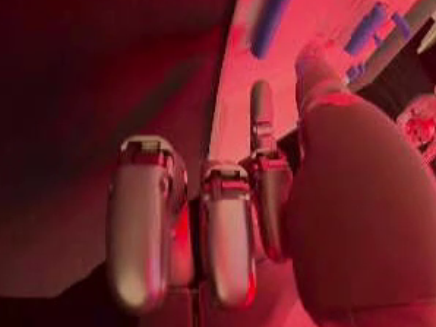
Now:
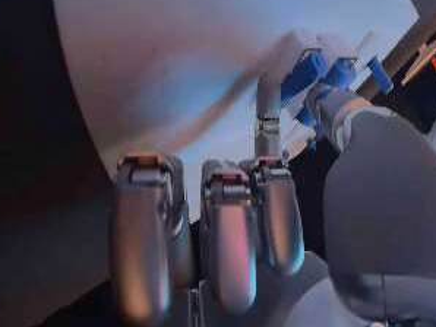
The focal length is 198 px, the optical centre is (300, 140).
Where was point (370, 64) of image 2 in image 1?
[394, 18]
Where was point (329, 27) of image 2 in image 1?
out of view
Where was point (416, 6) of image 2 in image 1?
out of view
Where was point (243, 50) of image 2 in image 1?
out of view
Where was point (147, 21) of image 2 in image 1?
out of view
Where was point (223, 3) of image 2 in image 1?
out of view
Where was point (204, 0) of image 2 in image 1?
out of view
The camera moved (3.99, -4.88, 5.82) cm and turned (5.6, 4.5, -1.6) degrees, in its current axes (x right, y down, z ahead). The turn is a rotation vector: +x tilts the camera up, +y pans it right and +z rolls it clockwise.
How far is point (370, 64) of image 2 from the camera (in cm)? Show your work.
In image 1: (394, 18)
Lens distortion: too large to triangulate
Estimated depth: about 25.1 cm
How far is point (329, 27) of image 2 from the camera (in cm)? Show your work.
In image 1: out of view, so can't triangulate
Estimated depth: about 13.9 cm
